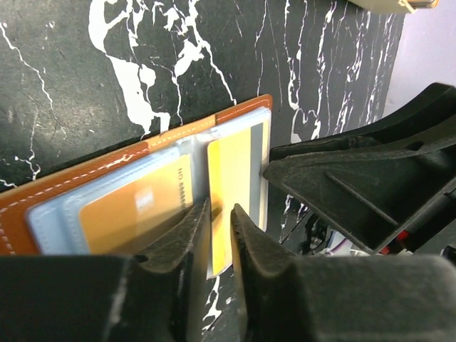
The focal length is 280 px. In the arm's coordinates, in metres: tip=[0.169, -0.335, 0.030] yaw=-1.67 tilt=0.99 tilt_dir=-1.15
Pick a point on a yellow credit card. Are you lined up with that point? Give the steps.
Yellow credit card: at (125, 220)
Going straight down, the gripper lands at: (214, 206)
Gap right in the image: about -0.051 m
Gap up in the image: about 0.018 m (measured in the arm's xy plane; from this camera angle, the point appears below the landing spot)
Image right, in the arm's axes = (cos(yaw), sin(yaw)) = (cos(-1.67), sin(-1.67)) = (-0.099, -0.995)
Image up, in the arm's axes = (-sin(yaw), cos(yaw)) = (0.995, -0.099)
Move = gap right * image right + gap up * image up = -0.051 * (-0.099, -0.995) + 0.018 * (0.995, -0.099) = (0.023, 0.049) m
New position = tip + move = (0.169, -0.335) + (0.023, 0.049) = (0.192, -0.286) m
Distance to move = sqrt(0.023^2 + 0.049^2) = 0.054 m
Lined up (within 0.02 m)? 0.054 >= 0.02, so no
